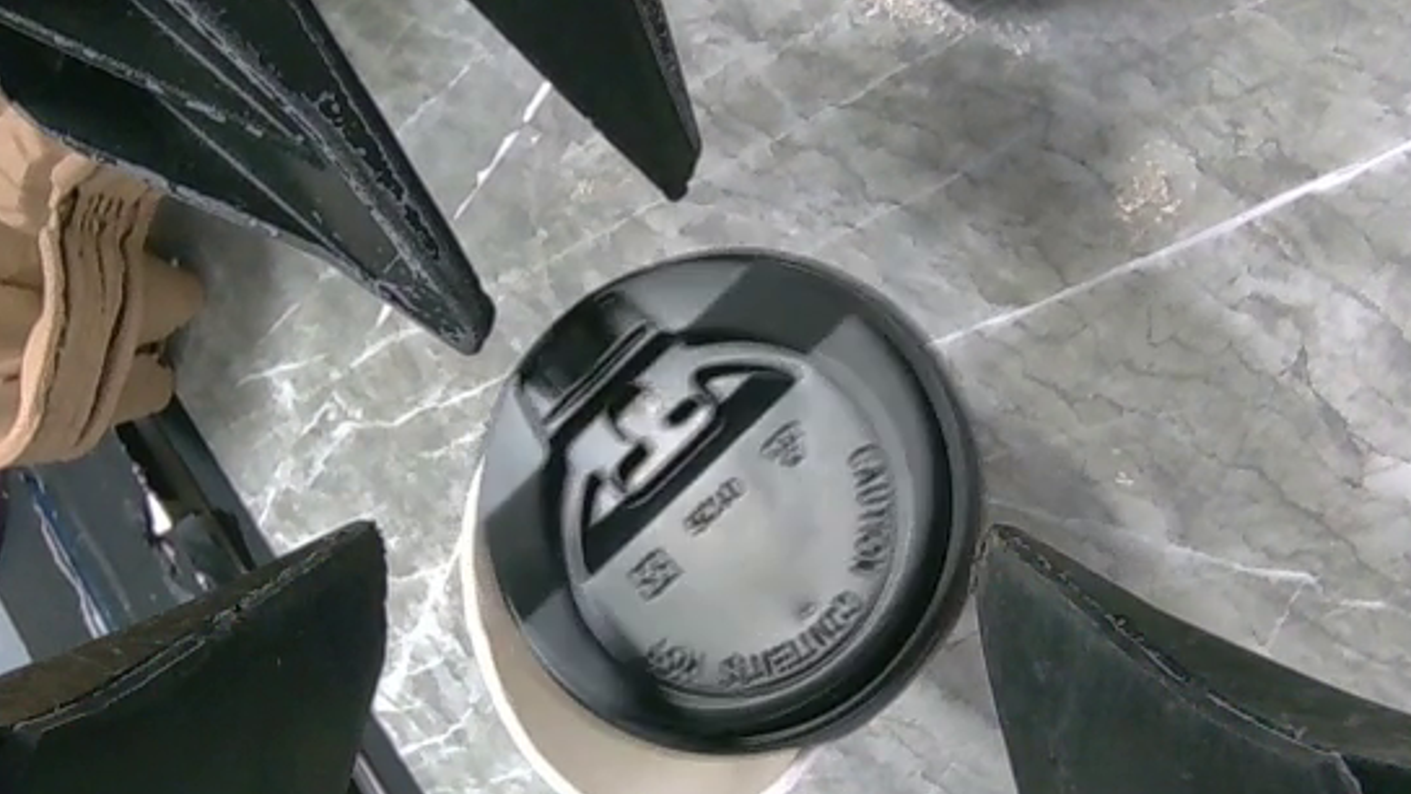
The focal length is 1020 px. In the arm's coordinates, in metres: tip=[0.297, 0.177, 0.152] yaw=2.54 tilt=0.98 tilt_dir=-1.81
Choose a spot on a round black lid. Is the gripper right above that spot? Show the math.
Round black lid: at (737, 494)
Where the gripper would land: (740, 538)
Gap right in the picture ≈ -0.001 m
Gap up in the picture ≈ 0.008 m
Picture right, in the arm's axes = (cos(yaw), sin(yaw)) = (cos(2.54), sin(2.54)) = (-0.824, 0.566)
Picture up, in the arm's axes = (-sin(yaw), cos(yaw)) = (-0.566, -0.824)
Move = gap right * picture right + gap up * picture up = -0.001 * (-0.824, 0.566) + 0.008 * (-0.566, -0.824) = (-0.004, -0.007) m
Target = tip + move = (0.297, 0.177) + (-0.004, -0.007) = (0.293, 0.170) m
Distance to move = sqrt((-0.004)^2 + (-0.007)^2) = 0.008 m
Lined up (within 0.02 m)? 0.008 < 0.02, so yes
